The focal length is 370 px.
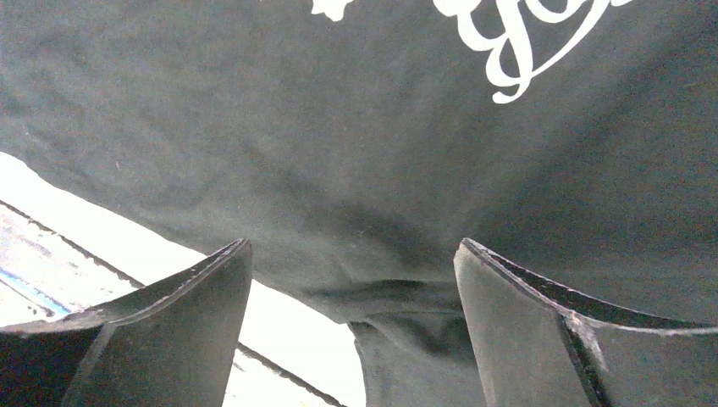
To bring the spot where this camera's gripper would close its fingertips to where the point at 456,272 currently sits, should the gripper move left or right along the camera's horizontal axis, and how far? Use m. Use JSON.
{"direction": "right", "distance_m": 0.042}

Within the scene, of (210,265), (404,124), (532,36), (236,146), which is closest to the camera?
(210,265)

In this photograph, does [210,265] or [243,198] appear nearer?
[210,265]

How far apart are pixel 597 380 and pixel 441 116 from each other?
0.111 metres

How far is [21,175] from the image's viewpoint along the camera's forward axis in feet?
0.825

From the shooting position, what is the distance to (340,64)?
158 millimetres

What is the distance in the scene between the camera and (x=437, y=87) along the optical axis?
148mm

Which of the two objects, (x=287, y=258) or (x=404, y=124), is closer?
(x=404, y=124)

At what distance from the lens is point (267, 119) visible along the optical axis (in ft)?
0.575

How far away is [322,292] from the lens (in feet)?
0.627

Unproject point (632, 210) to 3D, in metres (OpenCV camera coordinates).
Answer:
(0.104, 0.002, 0.137)

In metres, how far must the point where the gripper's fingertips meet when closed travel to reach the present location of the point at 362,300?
0.042

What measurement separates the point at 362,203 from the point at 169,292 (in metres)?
0.098

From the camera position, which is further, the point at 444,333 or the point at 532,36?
the point at 444,333

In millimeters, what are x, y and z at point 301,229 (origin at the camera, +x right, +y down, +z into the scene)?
(-28, 12, 184)

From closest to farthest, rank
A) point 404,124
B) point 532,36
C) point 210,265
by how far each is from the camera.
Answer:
point 210,265 < point 532,36 < point 404,124

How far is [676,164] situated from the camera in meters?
0.131

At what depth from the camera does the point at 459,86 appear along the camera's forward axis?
14.6cm

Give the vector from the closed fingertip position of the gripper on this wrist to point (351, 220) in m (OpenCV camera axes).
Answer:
(-0.001, -0.010, 0.025)

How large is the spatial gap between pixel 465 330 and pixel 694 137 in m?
0.112

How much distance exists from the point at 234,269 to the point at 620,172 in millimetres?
145

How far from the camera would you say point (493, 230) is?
15.5 cm

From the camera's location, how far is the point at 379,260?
0.171m

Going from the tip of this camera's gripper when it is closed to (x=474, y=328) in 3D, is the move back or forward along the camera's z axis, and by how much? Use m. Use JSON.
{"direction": "back", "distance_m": 0.024}

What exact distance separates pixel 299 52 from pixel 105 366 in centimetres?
13.9

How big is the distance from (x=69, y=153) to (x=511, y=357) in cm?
26.8

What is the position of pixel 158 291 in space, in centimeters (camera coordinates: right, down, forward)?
(-5.0, 2.2, 9.1)
